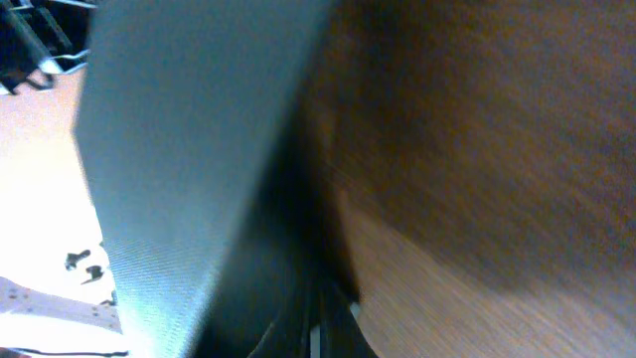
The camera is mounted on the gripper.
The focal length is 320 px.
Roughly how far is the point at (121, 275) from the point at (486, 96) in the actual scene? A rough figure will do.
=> 140 mm
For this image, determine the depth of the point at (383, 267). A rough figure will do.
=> 116 mm
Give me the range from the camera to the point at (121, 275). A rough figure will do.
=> 127 mm
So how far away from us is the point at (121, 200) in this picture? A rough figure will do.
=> 134 mm
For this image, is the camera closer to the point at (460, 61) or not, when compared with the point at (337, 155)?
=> yes
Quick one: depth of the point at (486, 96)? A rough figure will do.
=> 66 mm
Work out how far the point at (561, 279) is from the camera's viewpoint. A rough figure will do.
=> 66 mm
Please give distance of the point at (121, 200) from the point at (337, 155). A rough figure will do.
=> 93 mm
